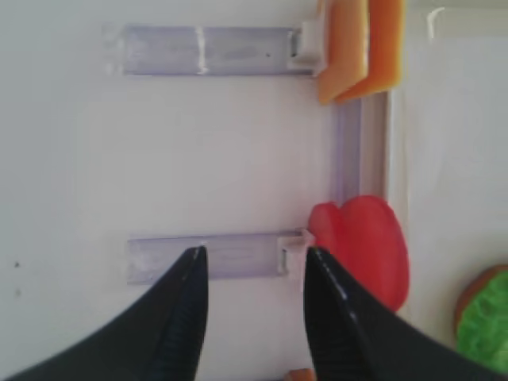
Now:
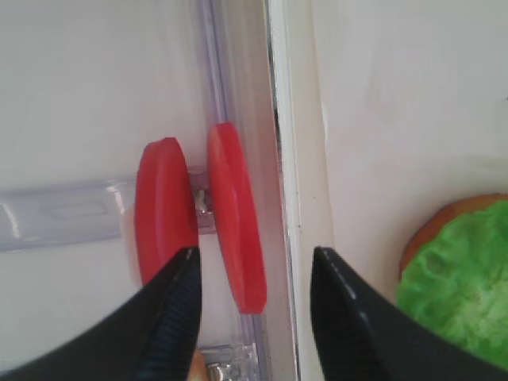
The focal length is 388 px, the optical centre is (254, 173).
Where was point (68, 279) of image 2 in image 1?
[215, 306]
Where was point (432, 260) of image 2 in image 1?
[482, 305]
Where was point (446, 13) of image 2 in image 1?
[483, 143]
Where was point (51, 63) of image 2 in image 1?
[238, 152]
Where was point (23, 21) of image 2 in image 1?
[226, 125]
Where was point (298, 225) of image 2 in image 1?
hidden
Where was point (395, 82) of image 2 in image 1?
[453, 182]
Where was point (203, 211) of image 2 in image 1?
hidden
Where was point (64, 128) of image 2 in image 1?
[237, 194]
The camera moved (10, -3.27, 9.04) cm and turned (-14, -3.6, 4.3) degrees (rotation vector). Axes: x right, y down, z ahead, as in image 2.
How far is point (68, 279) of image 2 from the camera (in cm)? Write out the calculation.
Same point in image 1: (215, 306)
Lens distortion: small
Without the rotation = (215, 306) rotated by (14, 3.6, -4.3) degrees = (247, 208)
Disparity in x = 247 - 68 = 179 px
Pixels from centre = 247 - 254 = -7 px
Depth = (focal length × move right - pixels from centre × move ahead) / disparity = (388 × 10 - (-7) × 9.04) / 179 = (3880 - (-63.28)) / 179 = 3943.28 / 179 = 22.0 cm
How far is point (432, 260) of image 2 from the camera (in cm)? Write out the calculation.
Same point in image 1: (482, 305)
Lens distortion: small
Without the rotation = (482, 305) rotated by (14, 3.6, -4.3) degrees = (510, 191)
Disparity in x = 510 - 432 = 78 px
Pixels from centre = 510 - 254 = 256 px
Depth = (focal length × move right - pixels from centre × move ahead) / disparity = (388 × 10 - 256 × 9.04) / 78 = (3880 - 2314.24) / 78 = 1565.76 / 78 = 20.1 cm
